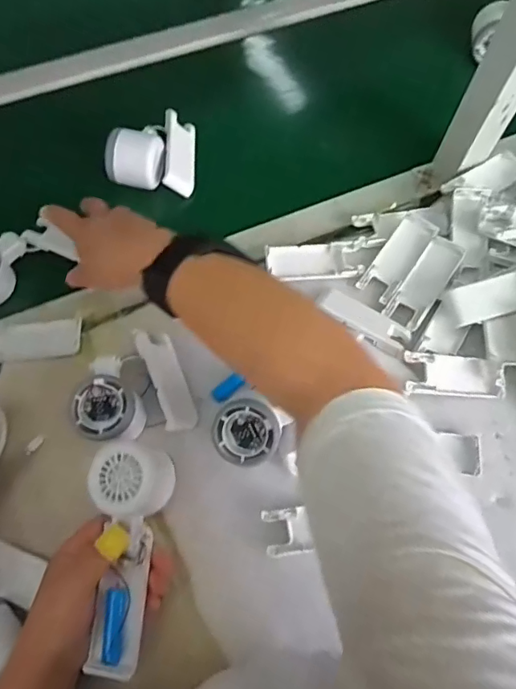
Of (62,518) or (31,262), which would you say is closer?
(62,518)

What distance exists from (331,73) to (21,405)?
28.29 inches

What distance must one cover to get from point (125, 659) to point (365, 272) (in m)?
0.415

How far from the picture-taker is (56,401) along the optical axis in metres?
0.471

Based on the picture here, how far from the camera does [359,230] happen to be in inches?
22.35

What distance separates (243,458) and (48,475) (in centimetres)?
18.2

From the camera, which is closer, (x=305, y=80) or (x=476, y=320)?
(x=476, y=320)

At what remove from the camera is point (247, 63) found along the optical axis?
2.659 ft

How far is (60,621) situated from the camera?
34.5 cm

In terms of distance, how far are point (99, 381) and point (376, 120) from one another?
2.304ft

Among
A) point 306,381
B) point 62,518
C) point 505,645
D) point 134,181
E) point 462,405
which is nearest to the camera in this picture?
point 505,645

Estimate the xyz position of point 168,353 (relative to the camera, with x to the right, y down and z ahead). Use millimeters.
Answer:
(-87, 9, 484)

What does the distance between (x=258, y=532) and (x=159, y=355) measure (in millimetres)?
186

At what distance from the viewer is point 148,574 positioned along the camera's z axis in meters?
0.381

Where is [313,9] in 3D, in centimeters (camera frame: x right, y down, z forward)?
(8.2, -49.6, 75.5)

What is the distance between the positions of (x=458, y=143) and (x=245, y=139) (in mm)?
426

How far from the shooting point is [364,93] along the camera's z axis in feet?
2.816

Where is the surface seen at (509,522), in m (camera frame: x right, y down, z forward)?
(0.227, 0.161, 0.452)

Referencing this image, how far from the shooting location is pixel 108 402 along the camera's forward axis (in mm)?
431

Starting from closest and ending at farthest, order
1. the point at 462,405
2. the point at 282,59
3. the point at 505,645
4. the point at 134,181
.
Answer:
the point at 505,645
the point at 462,405
the point at 134,181
the point at 282,59

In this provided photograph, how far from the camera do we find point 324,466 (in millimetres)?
278

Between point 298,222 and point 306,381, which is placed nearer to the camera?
point 306,381

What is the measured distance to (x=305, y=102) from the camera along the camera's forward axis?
0.868 metres
